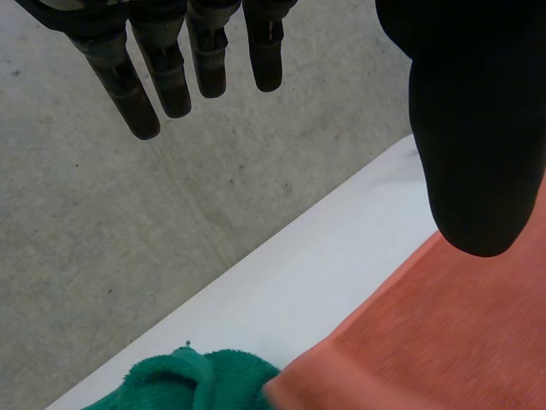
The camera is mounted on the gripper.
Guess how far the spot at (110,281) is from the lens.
Approximately 59.6 centimetres.
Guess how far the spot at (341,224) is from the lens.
Approximately 58.4 centimetres.
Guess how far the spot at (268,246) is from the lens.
Approximately 70.2 centimetres.
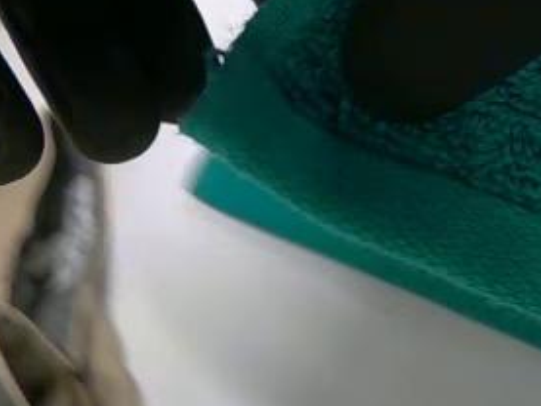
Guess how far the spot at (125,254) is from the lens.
Approximately 33.3 centimetres.
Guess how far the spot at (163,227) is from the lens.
Approximately 32.5 centimetres.
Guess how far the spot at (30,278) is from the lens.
Approximately 35.3 centimetres.
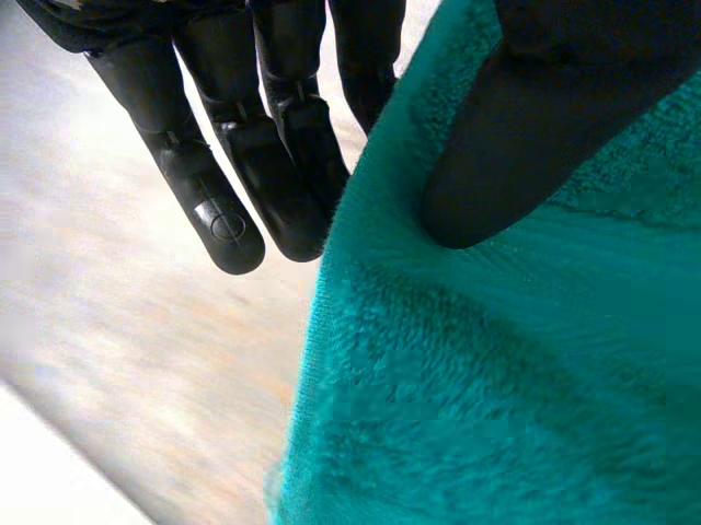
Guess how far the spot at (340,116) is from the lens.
Approximately 65.2 centimetres.
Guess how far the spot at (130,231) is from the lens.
Approximately 69.3 centimetres.
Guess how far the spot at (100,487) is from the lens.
Approximately 56.3 centimetres.
